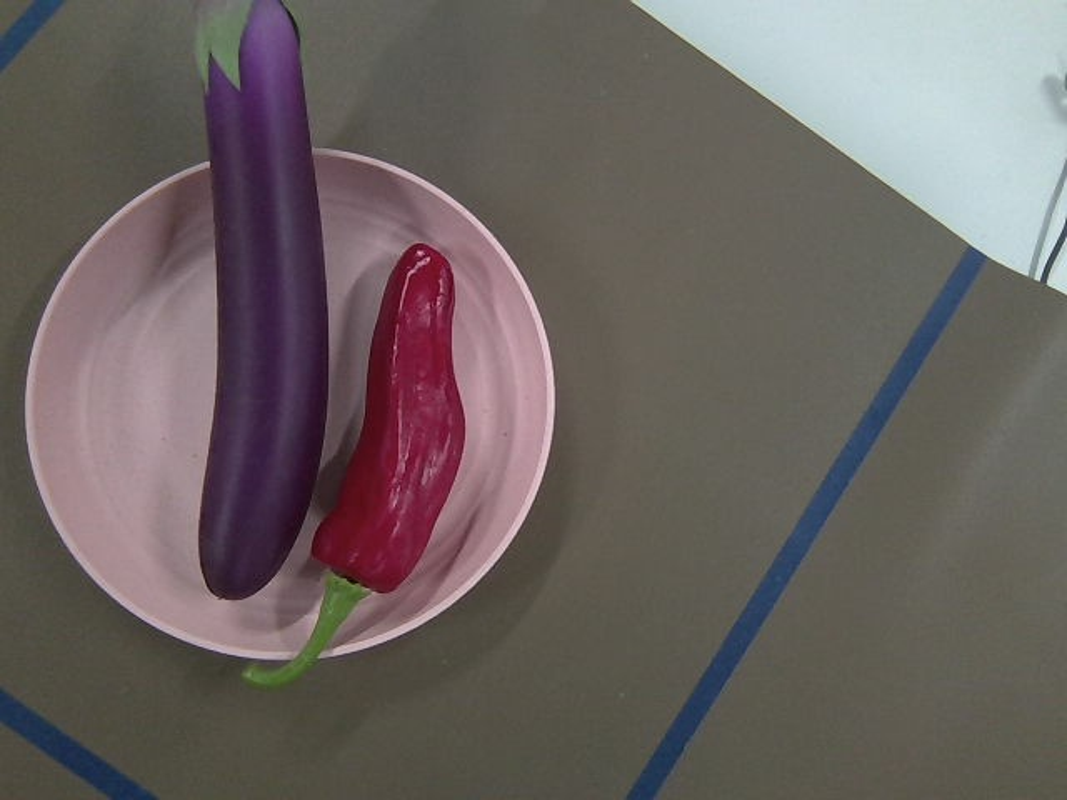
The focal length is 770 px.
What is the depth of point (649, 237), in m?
0.346
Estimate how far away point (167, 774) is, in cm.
30.4
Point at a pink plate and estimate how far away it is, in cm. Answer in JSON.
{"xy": [120, 384], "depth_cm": 31.2}
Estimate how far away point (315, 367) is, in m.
0.287
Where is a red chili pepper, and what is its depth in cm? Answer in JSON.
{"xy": [372, 540], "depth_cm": 28.0}
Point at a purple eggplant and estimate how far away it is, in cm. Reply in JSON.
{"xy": [269, 425], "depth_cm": 27.8}
